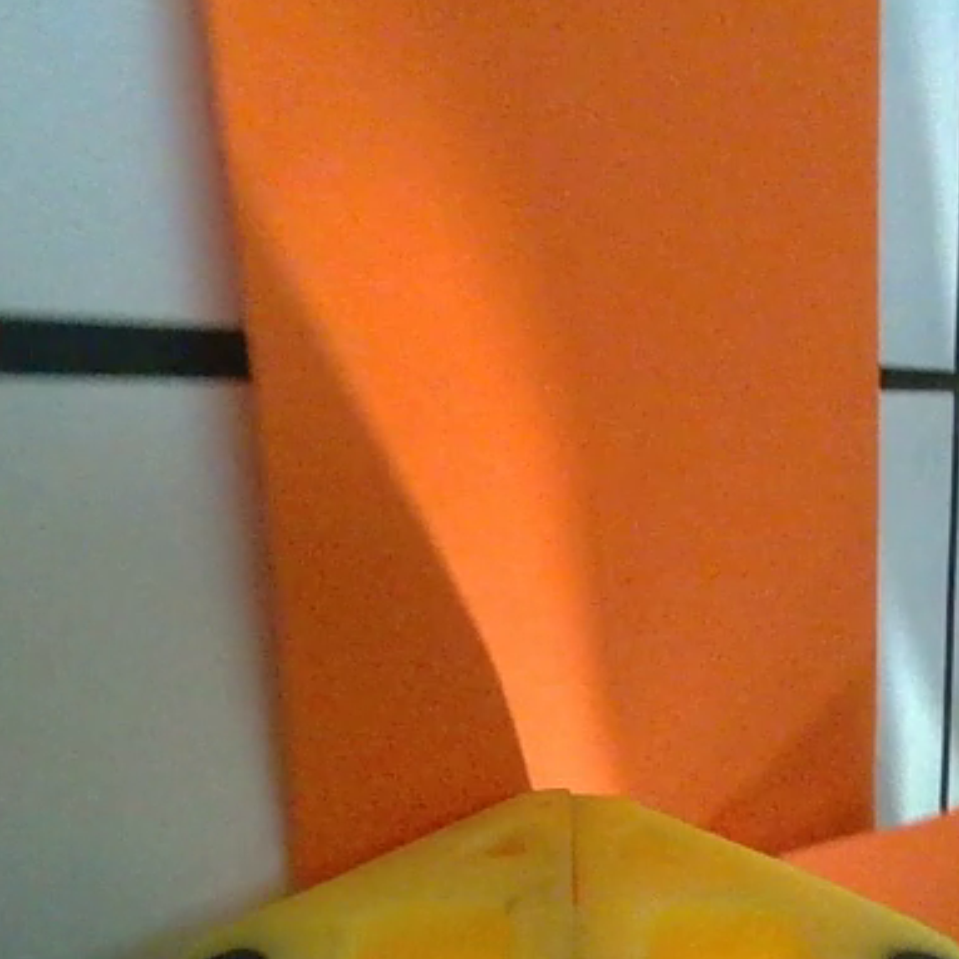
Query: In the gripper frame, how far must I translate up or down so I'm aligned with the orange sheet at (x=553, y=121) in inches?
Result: up by 2.4
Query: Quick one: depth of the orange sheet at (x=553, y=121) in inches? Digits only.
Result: 3.7
